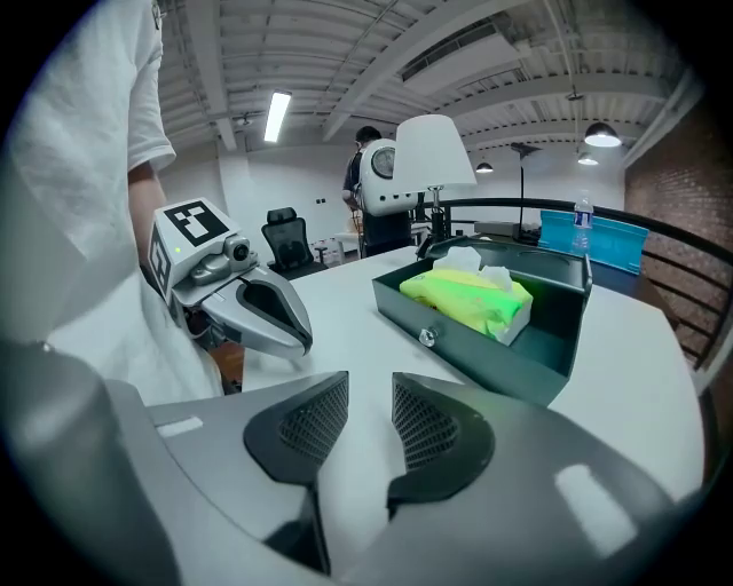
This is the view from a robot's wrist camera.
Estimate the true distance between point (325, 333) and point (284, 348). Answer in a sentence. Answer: The actual distance between point (325, 333) and point (284, 348) is close to 0.128 m.
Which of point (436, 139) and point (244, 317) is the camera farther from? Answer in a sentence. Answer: In this photo, of point (436, 139) and point (244, 317), the more distant one is point (436, 139).
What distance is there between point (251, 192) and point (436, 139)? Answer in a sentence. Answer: From point (251, 192) to point (436, 139) it is 3.910 m.
